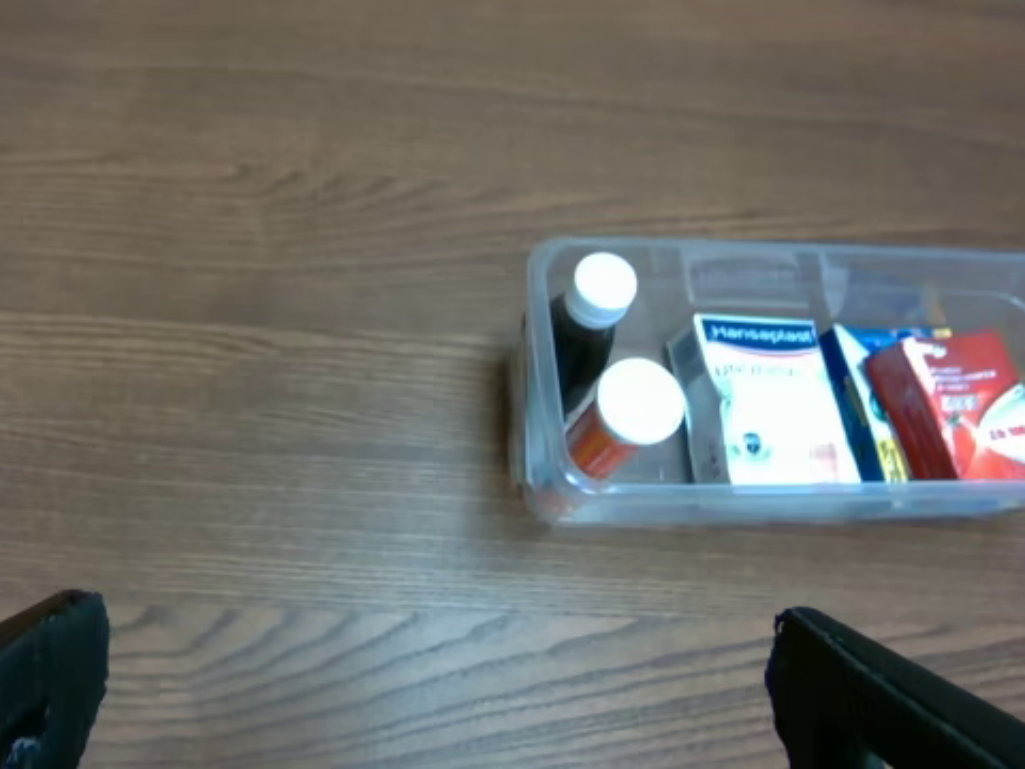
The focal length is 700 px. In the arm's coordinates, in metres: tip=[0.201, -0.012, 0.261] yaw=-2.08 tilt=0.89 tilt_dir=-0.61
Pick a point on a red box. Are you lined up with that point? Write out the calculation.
Red box: pixel (953, 396)
Spot straight below the gripper: (360, 683)
Error right in the picture ≈ 0.308 m
Error up in the picture ≈ 0.143 m
Picture right, in the arm's axes = (cos(yaw), sin(yaw)) = (cos(-2.08), sin(-2.08)) = (-0.487, -0.873)
Picture up, in the arm's axes = (-sin(yaw), cos(yaw)) = (0.873, -0.487)
Move = error right × picture right + error up × picture up = 0.308 × (-0.487, -0.873) + 0.143 × (0.873, -0.487) = (-0.025, -0.339) m
New position = tip + move = (0.201, -0.012) + (-0.025, -0.339) = (0.176, -0.351) m
Length of the move = √((-0.025)² + (-0.339)²) = 0.340 m
Lined up (within 0.02 m)? 0.340 ≥ 0.02, so no
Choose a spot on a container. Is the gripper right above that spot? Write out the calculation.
Container: pixel (876, 287)
Spot straight below the gripper: (360, 683)
Error right in the picture ≈ 0.274 m
Error up in the picture ≈ 0.205 m
Picture right, in the arm's axes = (cos(yaw), sin(yaw)) = (cos(-2.08), sin(-2.08)) = (-0.487, -0.873)
Picture up, in the arm's axes = (-sin(yaw), cos(yaw)) = (0.873, -0.487)
Move = error right × picture right + error up × picture up = 0.274 × (-0.487, -0.873) + 0.205 × (0.873, -0.487) = (0.046, -0.339) m
New position = tip + move = (0.201, -0.012) + (0.046, -0.339) = (0.247, -0.351) m
Length of the move = √(0.046² + (-0.339)²) = 0.342 m
Lined up (within 0.02 m)? 0.342 ≥ 0.02, so no
